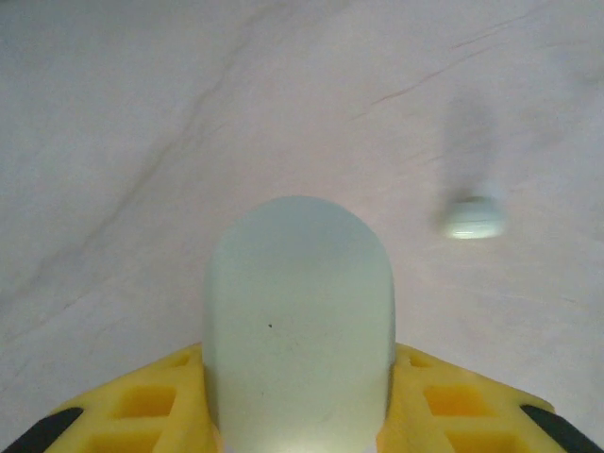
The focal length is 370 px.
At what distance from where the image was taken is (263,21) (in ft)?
0.503

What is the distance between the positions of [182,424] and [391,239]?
107mm

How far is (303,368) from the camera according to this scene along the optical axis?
7.2cm

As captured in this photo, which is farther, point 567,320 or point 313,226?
point 567,320

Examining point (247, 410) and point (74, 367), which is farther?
point (74, 367)

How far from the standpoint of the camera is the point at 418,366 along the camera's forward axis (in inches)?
3.04

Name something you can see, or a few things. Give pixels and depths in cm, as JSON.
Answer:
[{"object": "tiny whitish-mint bean-like earbud", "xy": [472, 218], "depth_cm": 13.9}, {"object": "pale mint pebble-shaped charging case", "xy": [297, 303], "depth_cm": 7.3}, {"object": "counter", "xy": [142, 113], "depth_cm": 14.3}]

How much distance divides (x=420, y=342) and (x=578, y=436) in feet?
0.290

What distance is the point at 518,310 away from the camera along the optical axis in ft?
0.480

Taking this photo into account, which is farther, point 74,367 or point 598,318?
point 598,318

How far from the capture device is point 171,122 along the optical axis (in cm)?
14.4

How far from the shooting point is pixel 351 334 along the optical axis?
0.241 feet

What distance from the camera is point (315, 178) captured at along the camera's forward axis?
0.146 m

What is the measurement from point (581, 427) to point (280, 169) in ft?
0.504

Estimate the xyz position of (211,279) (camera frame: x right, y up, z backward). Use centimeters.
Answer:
(-1.7, -1.1, -7.5)

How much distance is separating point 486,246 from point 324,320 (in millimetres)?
104

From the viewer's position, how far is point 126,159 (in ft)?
0.460

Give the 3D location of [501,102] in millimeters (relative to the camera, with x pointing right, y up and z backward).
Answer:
(88, 54, -158)
